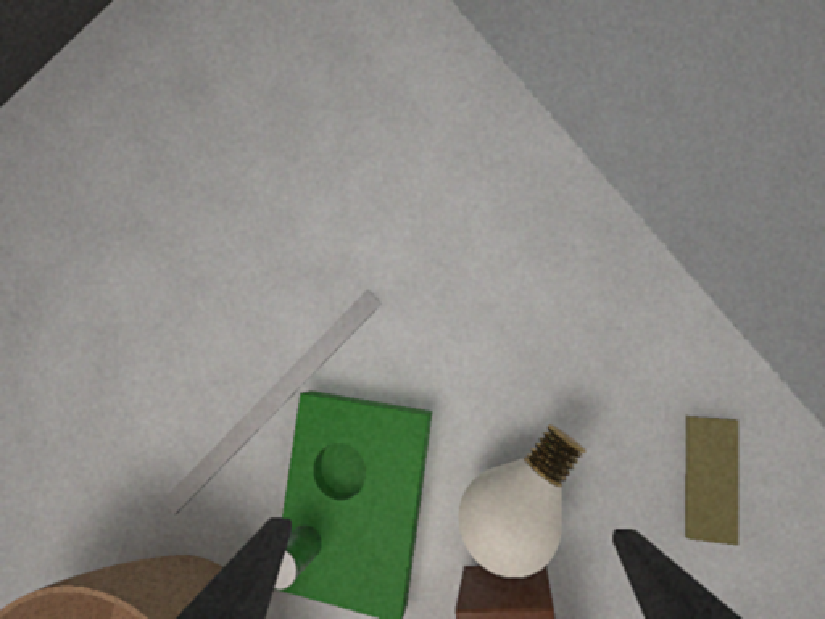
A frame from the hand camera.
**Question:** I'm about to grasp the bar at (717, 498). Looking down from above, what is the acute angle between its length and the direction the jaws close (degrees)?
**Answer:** 89

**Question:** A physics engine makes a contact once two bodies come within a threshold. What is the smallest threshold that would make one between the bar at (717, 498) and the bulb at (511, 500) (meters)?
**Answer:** 0.066

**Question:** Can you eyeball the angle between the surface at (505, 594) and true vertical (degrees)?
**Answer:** 0

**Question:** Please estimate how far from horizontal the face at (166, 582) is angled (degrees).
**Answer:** 78

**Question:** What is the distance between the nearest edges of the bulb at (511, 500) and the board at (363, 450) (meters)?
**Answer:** 0.029

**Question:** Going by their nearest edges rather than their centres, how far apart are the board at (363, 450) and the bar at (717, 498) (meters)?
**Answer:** 0.158

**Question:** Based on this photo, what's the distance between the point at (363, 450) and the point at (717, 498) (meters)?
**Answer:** 0.217

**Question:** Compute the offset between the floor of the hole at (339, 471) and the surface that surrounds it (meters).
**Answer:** 0.013

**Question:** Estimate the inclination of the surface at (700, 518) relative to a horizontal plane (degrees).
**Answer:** 0

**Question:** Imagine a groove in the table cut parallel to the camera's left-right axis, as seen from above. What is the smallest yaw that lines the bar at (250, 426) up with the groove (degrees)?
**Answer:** 44

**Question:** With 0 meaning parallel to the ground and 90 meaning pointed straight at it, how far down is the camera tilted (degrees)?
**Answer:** 77

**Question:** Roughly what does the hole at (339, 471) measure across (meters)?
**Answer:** 0.037

